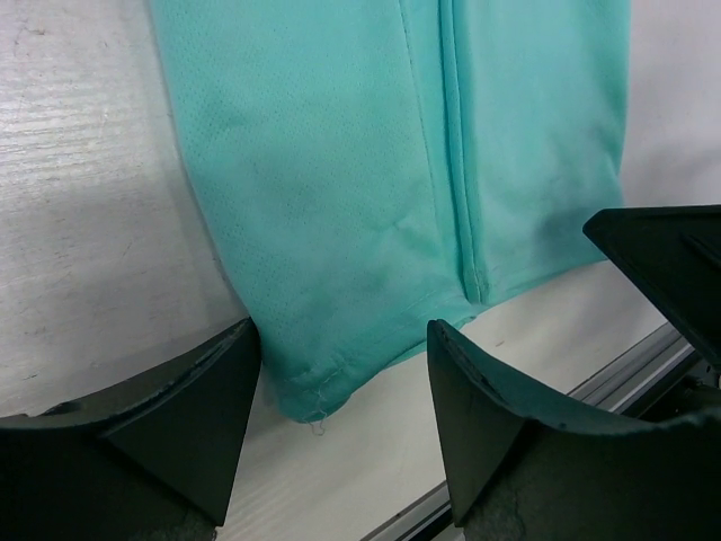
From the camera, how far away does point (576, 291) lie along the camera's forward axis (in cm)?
25.4

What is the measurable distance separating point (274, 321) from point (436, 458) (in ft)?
0.390

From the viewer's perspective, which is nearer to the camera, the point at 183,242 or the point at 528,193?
the point at 183,242

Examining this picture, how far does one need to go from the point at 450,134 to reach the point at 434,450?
0.470 ft

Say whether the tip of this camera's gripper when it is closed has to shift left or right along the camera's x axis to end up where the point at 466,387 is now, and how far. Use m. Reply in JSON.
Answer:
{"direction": "right", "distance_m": 0.028}

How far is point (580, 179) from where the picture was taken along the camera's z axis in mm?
231

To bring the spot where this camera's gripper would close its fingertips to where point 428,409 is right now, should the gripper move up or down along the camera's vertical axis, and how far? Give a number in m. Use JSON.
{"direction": "down", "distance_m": 0.044}

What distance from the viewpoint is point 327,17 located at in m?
0.148

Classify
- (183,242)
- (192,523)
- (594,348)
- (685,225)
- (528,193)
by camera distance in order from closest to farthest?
(192,523), (183,242), (685,225), (528,193), (594,348)

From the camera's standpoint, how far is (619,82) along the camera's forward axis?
0.228 meters

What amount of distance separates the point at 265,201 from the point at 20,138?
6.4cm

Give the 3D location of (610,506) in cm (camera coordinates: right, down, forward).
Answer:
(2.7, 2.5, 4.7)

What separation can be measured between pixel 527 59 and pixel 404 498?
0.210 meters

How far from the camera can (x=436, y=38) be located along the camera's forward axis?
17.3cm

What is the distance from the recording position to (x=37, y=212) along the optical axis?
0.375 ft

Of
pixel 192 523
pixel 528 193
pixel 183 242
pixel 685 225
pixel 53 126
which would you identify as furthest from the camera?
pixel 528 193

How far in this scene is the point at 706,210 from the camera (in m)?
0.159

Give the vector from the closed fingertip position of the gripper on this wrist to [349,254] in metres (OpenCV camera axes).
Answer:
(0.002, -0.025, 0.009)

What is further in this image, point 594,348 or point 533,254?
point 594,348

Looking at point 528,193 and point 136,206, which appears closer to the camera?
point 136,206

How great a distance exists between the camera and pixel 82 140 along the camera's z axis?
11.7cm

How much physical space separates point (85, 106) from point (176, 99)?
0.91 inches

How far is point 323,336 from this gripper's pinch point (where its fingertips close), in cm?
0.8

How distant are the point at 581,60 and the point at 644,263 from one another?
0.116 m

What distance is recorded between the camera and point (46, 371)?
12.1 cm

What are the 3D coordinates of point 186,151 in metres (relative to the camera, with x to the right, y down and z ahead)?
(-0.049, -0.036, 0.127)

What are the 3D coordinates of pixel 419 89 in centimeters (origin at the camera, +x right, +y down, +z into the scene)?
(2.4, -7.2, 17.2)
